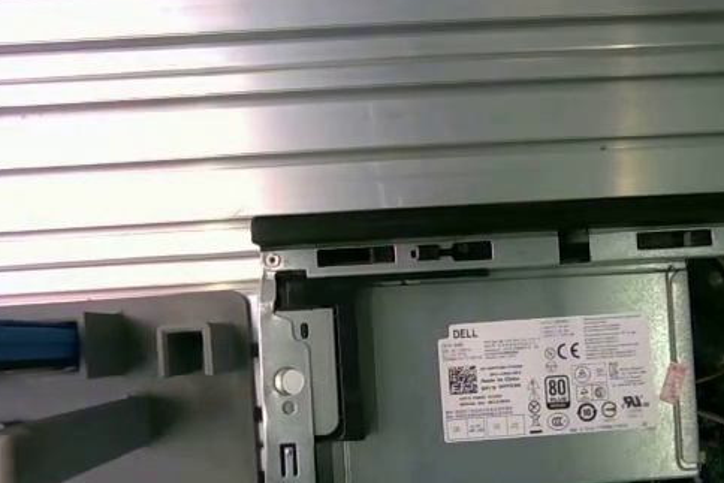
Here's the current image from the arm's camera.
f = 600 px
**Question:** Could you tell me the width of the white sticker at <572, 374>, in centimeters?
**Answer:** 4.2 centimeters

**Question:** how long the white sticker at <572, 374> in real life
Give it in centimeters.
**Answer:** 7.7 centimeters

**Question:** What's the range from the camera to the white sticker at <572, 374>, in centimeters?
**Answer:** 21.5 centimeters

